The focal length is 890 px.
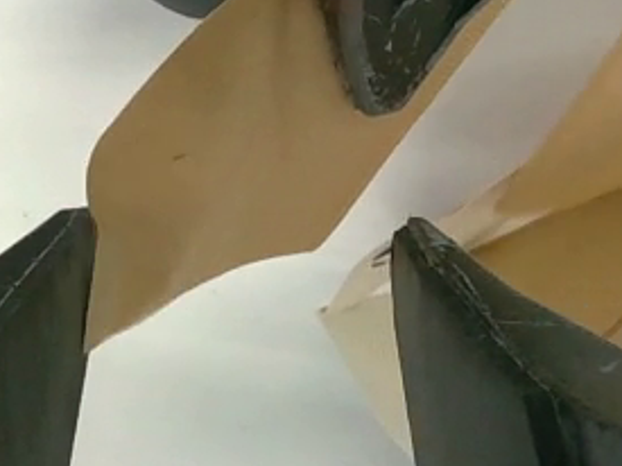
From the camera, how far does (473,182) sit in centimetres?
37.8

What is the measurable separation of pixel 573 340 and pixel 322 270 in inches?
12.35

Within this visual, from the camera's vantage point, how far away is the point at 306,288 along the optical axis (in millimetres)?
414

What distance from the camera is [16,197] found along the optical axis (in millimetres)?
488

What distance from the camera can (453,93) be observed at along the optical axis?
1.242 ft

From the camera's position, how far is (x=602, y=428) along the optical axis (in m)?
0.07

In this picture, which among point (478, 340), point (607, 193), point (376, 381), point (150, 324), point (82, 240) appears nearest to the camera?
point (478, 340)

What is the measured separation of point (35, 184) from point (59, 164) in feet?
0.07

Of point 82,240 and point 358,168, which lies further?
point 358,168

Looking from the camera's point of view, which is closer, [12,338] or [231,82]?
[12,338]

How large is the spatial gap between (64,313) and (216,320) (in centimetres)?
31.2

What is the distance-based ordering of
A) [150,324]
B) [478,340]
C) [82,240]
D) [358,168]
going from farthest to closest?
[150,324] → [358,168] → [82,240] → [478,340]

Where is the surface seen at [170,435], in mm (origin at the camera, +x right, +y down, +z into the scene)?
(-71, 100, 452)

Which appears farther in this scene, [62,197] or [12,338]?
[62,197]

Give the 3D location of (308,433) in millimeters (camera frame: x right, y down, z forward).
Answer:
(-2, 90, 419)

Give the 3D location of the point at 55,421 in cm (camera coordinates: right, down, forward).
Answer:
(-3.5, 2.6, 12.2)

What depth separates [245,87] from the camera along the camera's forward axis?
6.23 inches

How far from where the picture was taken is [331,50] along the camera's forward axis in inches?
6.80

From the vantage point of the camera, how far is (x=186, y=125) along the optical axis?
0.499ft

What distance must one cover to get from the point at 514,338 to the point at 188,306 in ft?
1.17

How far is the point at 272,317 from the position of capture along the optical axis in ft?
1.39

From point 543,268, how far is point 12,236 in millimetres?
311
